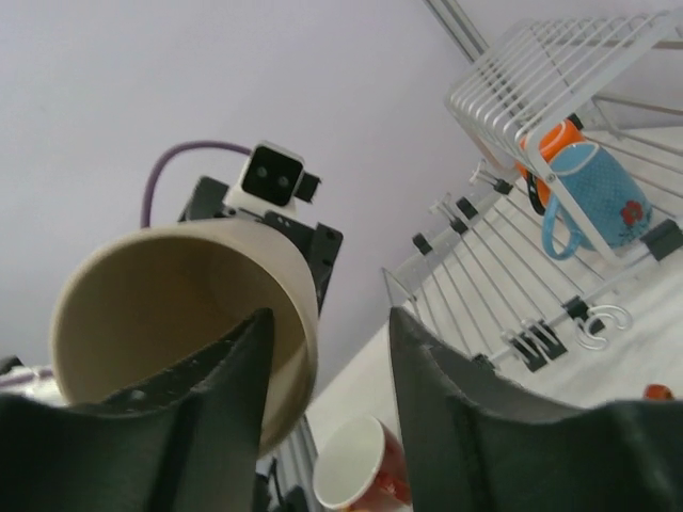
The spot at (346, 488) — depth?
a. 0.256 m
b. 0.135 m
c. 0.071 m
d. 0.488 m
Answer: d
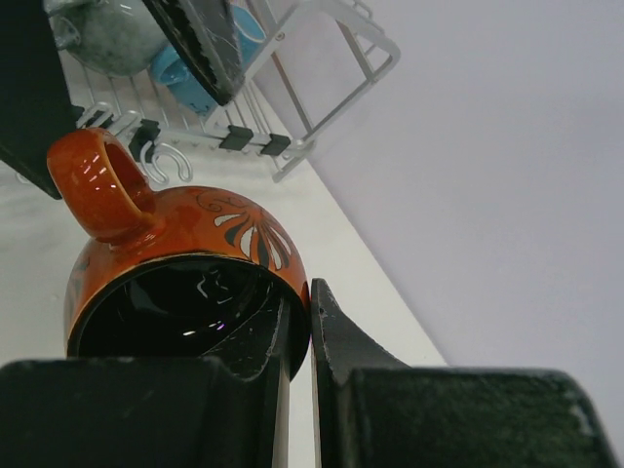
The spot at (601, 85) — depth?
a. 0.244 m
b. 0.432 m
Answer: b
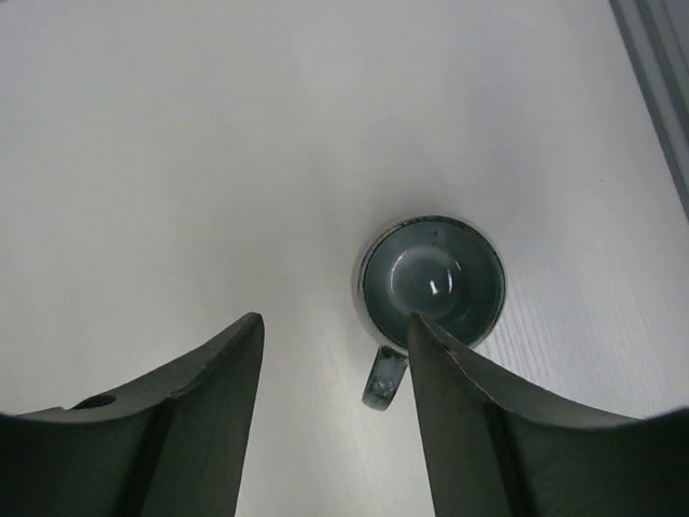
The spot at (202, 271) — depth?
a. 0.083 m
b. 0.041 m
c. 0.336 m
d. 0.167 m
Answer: c
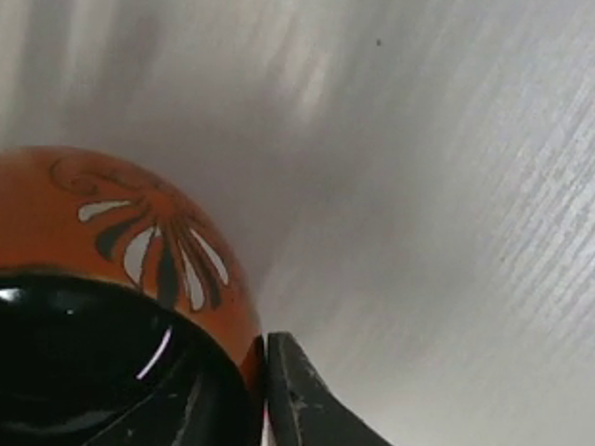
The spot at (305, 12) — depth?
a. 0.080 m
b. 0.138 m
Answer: b
